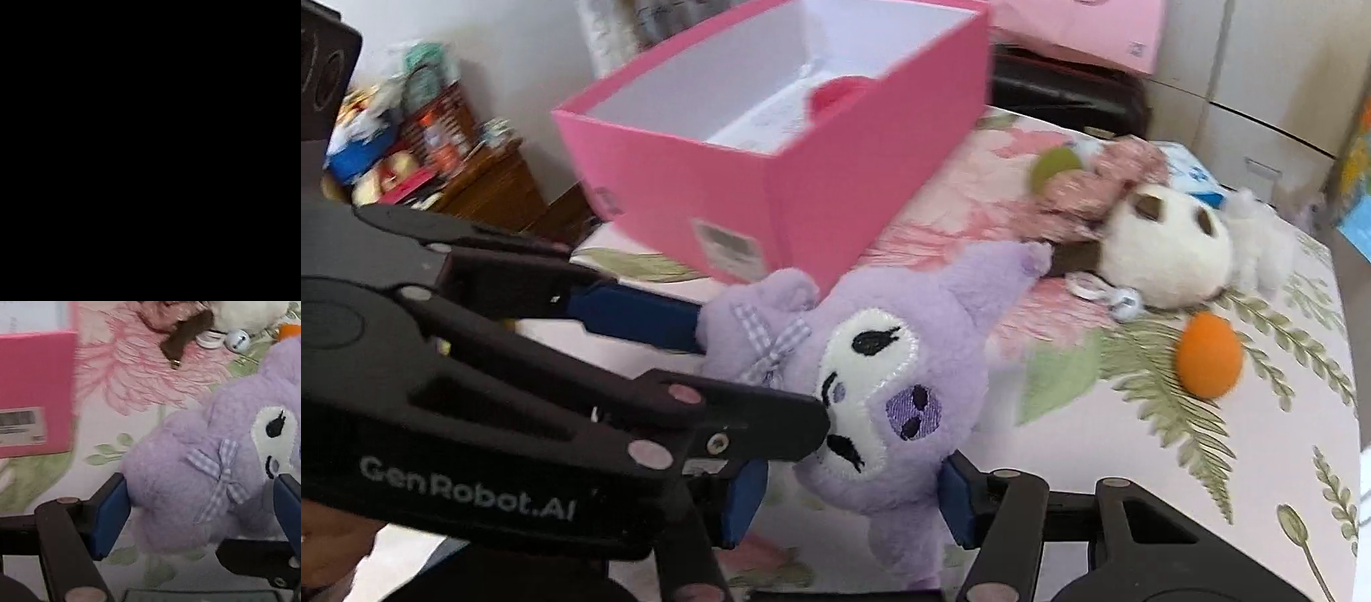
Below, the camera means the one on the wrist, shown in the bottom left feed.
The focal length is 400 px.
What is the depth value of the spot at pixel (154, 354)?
Approximately 33.4 cm.
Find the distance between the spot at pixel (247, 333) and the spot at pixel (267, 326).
Approximately 2.2 cm.
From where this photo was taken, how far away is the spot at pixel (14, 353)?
Approximately 17.8 cm.
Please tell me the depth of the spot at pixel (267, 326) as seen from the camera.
Approximately 35.3 cm.
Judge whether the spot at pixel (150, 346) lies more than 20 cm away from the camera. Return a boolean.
True
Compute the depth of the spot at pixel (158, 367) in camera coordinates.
Approximately 32.6 cm.
